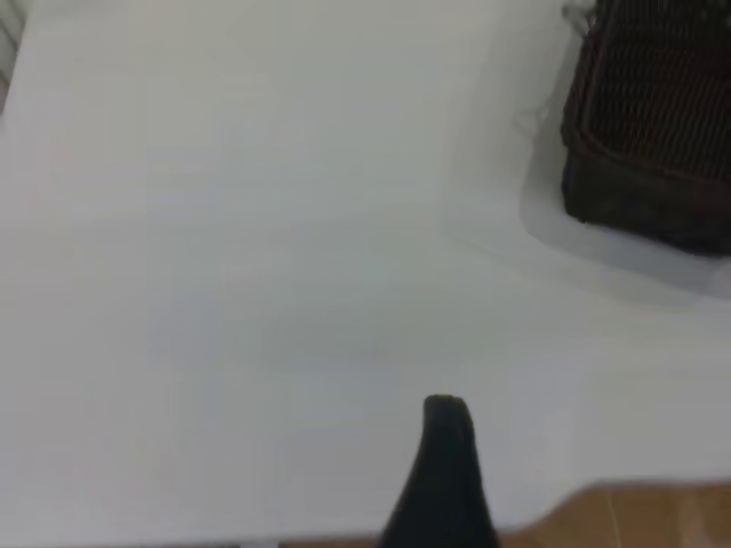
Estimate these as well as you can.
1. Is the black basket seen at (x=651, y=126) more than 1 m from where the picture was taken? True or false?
false
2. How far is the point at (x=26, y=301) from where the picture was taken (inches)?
about 21.0 in
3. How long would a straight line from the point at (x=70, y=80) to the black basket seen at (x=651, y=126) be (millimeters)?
about 517 mm
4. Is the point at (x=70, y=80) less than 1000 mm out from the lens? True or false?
true
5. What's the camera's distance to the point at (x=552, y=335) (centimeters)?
about 52.8 cm
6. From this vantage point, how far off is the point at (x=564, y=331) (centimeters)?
about 53.0 cm
